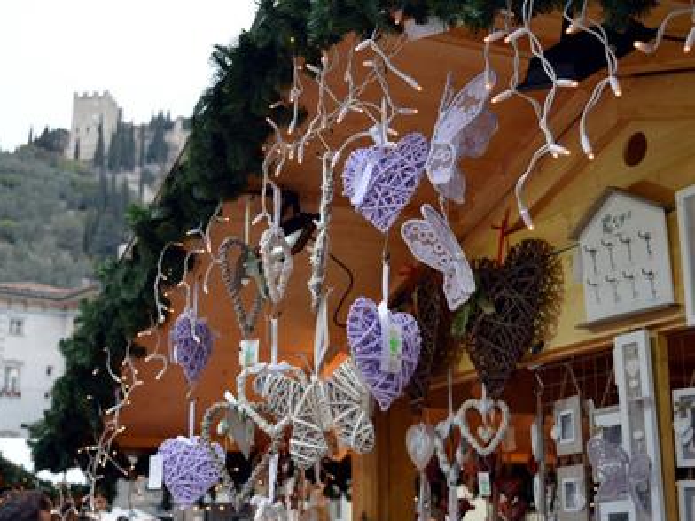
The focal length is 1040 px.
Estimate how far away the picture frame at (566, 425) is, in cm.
599.0
